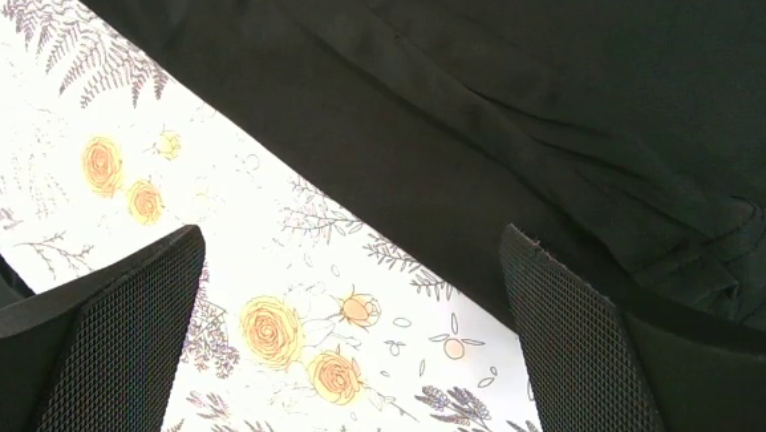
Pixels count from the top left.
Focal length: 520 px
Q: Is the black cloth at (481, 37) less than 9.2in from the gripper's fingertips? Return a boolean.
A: True
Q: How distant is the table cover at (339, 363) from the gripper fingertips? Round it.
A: 13cm
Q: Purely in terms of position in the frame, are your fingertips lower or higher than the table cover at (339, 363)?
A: Higher
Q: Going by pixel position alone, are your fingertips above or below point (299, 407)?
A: Above
